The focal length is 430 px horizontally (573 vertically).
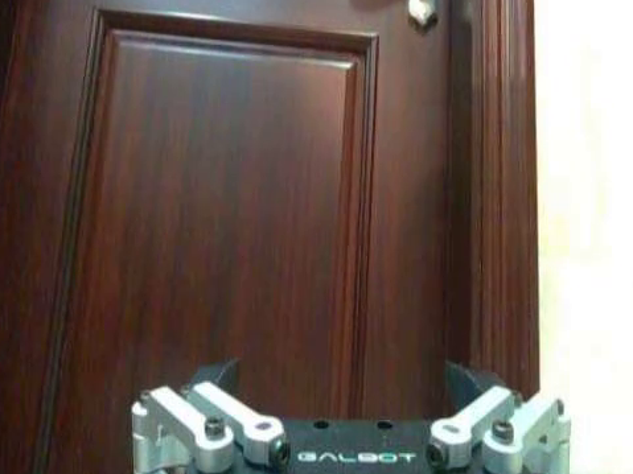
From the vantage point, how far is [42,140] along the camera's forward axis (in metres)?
0.63

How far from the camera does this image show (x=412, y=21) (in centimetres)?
66.4

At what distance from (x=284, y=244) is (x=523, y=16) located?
0.39 meters

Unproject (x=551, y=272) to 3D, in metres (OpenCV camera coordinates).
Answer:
(0.289, 0.032, 0.519)

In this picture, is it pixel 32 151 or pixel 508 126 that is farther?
pixel 32 151

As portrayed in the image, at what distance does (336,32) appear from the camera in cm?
66.2

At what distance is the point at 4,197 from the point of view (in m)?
0.61

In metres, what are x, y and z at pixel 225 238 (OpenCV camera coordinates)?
(-0.131, 0.001, 0.620)

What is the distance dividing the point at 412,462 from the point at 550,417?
55 mm

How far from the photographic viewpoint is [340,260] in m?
0.62

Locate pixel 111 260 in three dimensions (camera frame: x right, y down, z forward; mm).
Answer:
(-291, 25, 612)

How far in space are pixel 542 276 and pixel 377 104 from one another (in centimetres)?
29.2

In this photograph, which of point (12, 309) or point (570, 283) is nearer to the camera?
point (570, 283)

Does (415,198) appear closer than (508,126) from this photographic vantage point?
No

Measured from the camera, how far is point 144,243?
2.023ft

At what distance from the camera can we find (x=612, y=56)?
560mm

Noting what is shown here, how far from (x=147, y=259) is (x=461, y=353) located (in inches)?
17.28

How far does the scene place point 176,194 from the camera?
0.63 m

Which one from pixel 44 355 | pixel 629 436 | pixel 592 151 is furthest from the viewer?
pixel 44 355

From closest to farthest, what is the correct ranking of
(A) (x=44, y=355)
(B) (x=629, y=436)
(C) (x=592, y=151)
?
(B) (x=629, y=436) → (C) (x=592, y=151) → (A) (x=44, y=355)

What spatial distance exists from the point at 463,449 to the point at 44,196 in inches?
26.10

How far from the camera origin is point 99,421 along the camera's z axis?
23.07 inches

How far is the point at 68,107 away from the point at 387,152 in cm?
47.8
